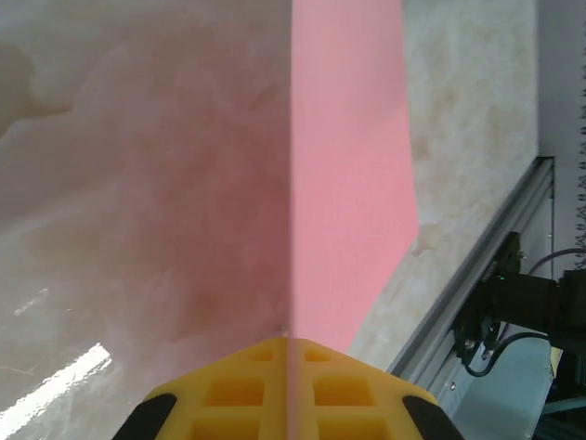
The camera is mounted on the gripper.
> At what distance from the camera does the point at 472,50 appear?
The picture puts the point at 472,50 at a depth of 35.1 centimeters.
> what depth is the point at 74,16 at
The point at 74,16 appears at a camera distance of 12.4 centimeters.
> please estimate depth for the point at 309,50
The distance between the camera and the point at 309,50 comes out to 20.3 centimeters.
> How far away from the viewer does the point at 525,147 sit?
The point at 525,147 is at a depth of 51.0 centimeters.
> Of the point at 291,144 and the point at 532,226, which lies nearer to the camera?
Of the point at 291,144 and the point at 532,226, the camera is closer to the point at 291,144.
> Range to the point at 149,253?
Seen from the camera, the point at 149,253 lies at a depth of 15.3 centimeters.
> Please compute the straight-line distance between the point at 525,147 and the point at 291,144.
The estimated distance from the point at 291,144 to the point at 525,147 is 45.1 centimeters.
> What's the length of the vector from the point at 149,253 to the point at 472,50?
The real-world distance between the point at 149,253 and the point at 472,50 is approximately 35.2 centimeters.
